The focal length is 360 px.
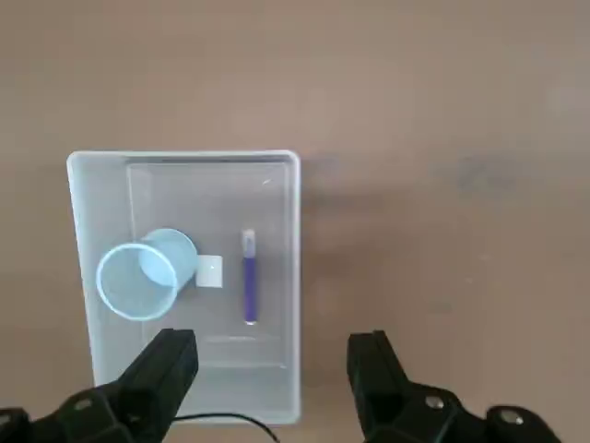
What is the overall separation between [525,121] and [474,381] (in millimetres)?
376

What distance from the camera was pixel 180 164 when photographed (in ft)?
1.52

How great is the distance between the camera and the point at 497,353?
52.0 centimetres

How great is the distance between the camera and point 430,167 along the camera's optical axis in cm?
46.6

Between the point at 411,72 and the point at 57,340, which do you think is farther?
the point at 57,340

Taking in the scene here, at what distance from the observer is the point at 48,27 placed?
432mm

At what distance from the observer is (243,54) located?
1.439 ft

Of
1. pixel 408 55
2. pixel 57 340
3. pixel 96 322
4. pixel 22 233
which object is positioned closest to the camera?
pixel 96 322

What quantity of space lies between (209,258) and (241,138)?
167 millimetres

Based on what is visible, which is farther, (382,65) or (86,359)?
(86,359)

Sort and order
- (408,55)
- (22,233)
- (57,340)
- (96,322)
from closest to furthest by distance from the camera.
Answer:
(96,322) < (408,55) < (22,233) < (57,340)

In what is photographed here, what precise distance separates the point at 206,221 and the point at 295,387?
0.791 feet

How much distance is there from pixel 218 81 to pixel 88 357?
434 millimetres

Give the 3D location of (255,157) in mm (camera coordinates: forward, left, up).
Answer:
(459, 54, 87)

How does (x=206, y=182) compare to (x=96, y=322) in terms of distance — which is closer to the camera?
(x=96, y=322)

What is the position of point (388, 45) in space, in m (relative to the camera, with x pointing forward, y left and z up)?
(0.437, -0.112, 0.222)

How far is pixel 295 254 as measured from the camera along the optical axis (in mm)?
397

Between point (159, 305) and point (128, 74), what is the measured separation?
0.29 metres

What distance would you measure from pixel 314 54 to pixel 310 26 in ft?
0.11

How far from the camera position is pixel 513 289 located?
19.67 inches

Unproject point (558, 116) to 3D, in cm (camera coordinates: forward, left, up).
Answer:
(45.4, -33.4, 13.9)

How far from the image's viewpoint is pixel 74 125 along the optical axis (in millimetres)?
454

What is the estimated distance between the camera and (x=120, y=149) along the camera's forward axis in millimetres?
460
